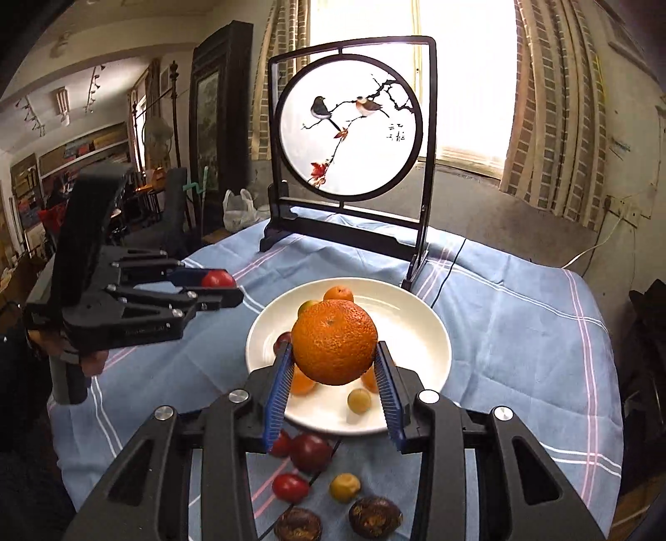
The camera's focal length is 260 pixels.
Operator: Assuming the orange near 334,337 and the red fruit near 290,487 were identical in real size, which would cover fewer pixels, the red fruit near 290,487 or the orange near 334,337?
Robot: The red fruit
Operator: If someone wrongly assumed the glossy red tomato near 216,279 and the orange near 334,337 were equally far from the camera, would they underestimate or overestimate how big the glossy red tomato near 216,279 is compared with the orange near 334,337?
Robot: Underestimate
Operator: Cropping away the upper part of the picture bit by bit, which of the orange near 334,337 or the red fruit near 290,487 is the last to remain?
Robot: The red fruit
